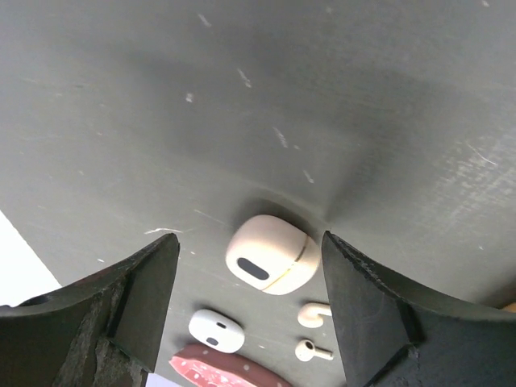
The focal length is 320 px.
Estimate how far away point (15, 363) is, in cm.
5.2
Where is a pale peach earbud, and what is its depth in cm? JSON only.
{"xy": [310, 314], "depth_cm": 21.3}
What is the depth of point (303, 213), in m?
0.157
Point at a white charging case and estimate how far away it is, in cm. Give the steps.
Position in the image: (271, 254)
Endpoints: (235, 233), (310, 278)
Size in the image = √((310 - 235)² + (278 - 233)²) = 87 px
Physical size ≈ 4.5 cm
Depth = focal length × physical size / size in the image = 320 × 4.5 / 87 = 16.6 cm
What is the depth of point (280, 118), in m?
0.124
